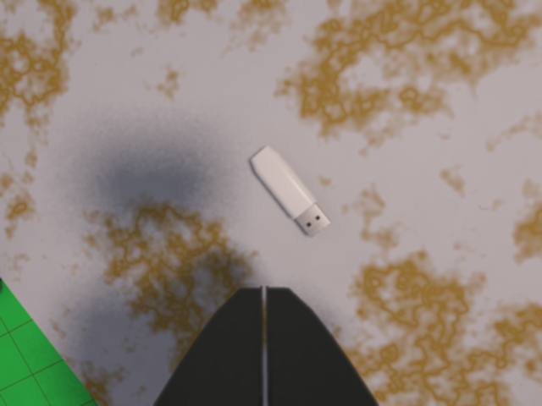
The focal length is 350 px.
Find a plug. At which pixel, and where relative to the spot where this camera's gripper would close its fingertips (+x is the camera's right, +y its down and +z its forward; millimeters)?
[290,190], offset (11, -34, 54)

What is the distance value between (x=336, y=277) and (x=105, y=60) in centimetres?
16.0

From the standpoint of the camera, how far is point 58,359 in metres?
0.205

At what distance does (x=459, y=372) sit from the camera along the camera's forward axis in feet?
0.544

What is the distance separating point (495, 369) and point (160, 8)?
23.5cm

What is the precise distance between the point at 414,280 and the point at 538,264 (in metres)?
0.053

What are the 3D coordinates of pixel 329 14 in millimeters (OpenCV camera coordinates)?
(26, -85, 157)

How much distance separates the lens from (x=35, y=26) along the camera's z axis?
18.2cm

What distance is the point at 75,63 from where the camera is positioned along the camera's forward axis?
0.180 m

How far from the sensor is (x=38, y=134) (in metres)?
0.189

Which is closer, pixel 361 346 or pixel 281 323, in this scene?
pixel 281 323

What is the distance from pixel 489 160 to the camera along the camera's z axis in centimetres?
15.3

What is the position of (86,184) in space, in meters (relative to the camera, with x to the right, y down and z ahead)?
(-0.099, -0.010, 0.188)

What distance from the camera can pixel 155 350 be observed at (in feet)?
0.632

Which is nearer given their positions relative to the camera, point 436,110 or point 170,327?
point 436,110

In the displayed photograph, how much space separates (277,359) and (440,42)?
145mm

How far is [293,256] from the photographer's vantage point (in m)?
0.173

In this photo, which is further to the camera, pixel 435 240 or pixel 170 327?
pixel 170 327
